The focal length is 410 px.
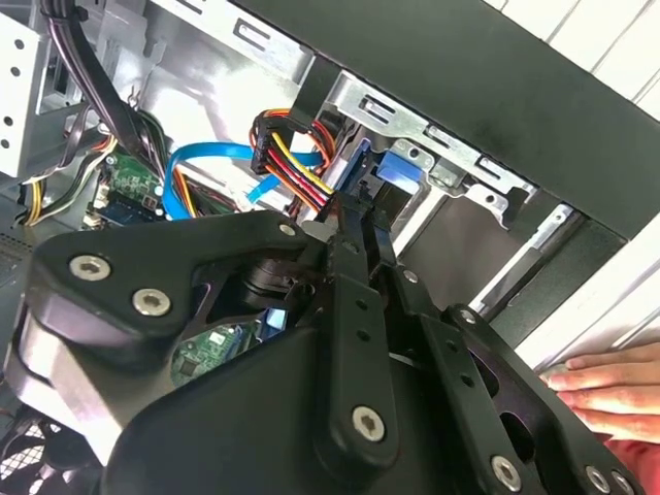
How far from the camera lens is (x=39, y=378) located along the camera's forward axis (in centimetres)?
7.8

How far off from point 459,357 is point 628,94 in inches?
11.90

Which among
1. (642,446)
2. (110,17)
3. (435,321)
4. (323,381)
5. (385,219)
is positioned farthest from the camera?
(642,446)

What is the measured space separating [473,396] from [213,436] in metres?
0.052

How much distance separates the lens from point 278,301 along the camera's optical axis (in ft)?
0.384

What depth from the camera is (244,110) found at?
31.1 centimetres

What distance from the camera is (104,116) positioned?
194 mm

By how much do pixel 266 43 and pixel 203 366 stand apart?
36.1 centimetres

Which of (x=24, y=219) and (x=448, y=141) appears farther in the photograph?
(x=24, y=219)

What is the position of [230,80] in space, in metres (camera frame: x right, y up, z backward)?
(-0.073, 0.121, -0.301)

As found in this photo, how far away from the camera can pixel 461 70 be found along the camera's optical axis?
0.418ft

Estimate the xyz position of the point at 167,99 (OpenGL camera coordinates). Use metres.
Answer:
(-0.123, 0.111, -0.312)

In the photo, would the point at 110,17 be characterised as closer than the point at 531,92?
No

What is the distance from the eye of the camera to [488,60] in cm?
12.6

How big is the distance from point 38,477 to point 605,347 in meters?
0.510

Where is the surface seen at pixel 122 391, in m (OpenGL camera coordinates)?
(-0.035, -0.025, -0.069)

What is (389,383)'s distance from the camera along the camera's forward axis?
0.248 ft

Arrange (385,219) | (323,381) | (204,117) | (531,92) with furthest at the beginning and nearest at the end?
1. (204,117)
2. (385,219)
3. (531,92)
4. (323,381)

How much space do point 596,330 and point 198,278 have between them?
413 millimetres

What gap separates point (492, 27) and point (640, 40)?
0.237m

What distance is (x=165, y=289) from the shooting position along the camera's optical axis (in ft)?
0.253

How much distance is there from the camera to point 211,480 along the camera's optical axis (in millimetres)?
55

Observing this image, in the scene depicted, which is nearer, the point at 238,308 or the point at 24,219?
the point at 238,308
